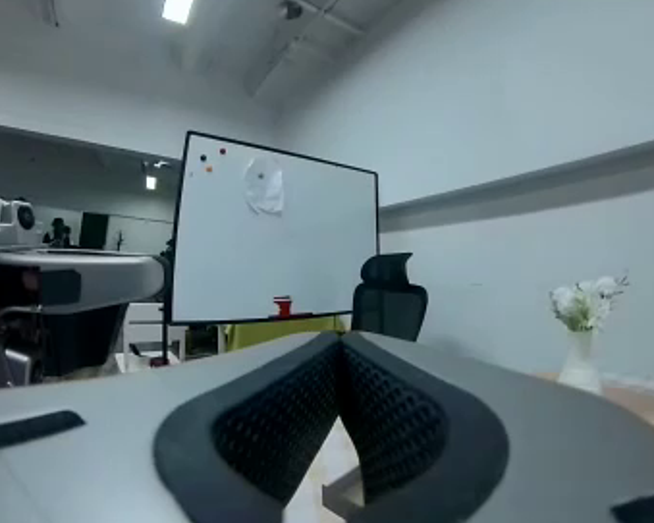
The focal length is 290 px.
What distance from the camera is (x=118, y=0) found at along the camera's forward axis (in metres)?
1.73

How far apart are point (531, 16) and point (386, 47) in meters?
1.14

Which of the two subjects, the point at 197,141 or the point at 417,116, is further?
the point at 417,116

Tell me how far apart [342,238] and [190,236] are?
84.8 cm

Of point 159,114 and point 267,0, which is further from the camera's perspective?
point 159,114

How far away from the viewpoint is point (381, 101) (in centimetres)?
184.9

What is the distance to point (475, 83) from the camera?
1.22 m

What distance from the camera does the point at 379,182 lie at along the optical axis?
189.2cm

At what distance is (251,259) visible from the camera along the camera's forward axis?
56.81 inches

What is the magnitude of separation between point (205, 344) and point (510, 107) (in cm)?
423.2

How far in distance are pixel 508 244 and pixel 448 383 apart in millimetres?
1511

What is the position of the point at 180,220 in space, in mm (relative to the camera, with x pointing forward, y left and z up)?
(1253, 669, 163)

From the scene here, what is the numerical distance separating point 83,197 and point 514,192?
637.5 cm

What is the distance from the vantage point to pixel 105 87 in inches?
89.93

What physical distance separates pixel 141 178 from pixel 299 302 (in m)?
5.20

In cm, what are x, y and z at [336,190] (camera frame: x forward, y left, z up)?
(170.0, -5.5, 42.5)

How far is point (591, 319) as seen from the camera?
450mm

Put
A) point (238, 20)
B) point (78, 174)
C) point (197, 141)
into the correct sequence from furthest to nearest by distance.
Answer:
point (78, 174)
point (238, 20)
point (197, 141)

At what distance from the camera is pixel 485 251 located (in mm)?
1425

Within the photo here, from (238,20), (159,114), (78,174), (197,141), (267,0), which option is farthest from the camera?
(78,174)

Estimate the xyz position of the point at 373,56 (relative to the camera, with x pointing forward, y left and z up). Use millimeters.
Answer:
(1898, -357, 1598)

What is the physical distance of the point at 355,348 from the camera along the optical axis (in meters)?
0.11
